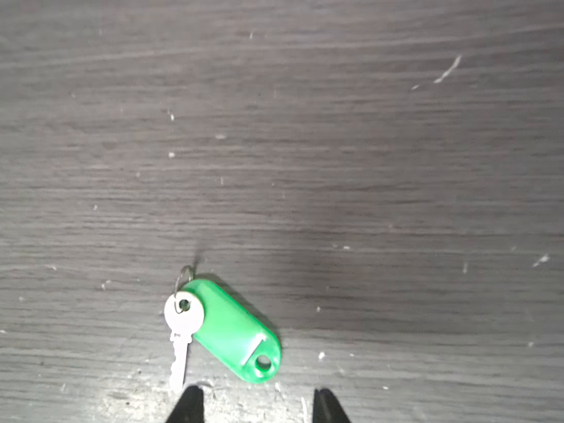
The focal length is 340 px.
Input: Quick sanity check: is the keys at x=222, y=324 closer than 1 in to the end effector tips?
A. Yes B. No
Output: B
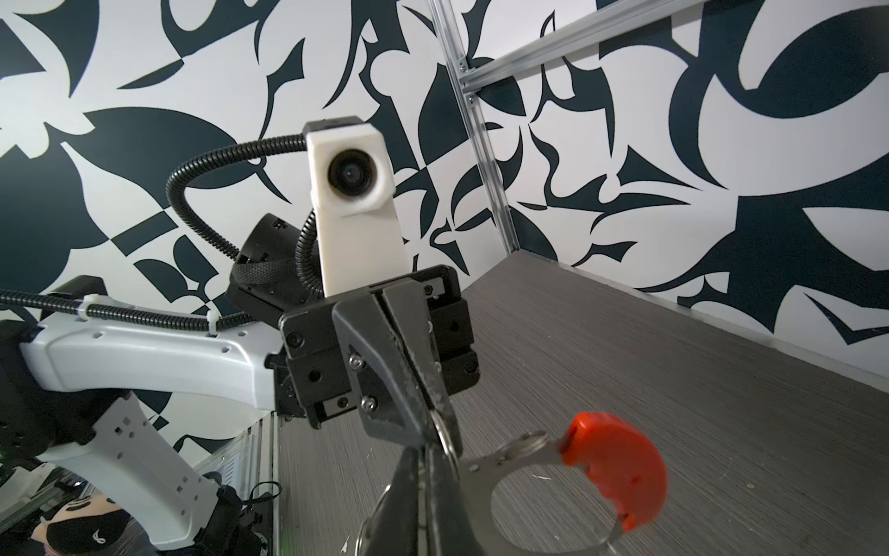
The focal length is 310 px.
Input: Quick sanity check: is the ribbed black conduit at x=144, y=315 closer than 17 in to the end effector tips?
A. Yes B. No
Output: A
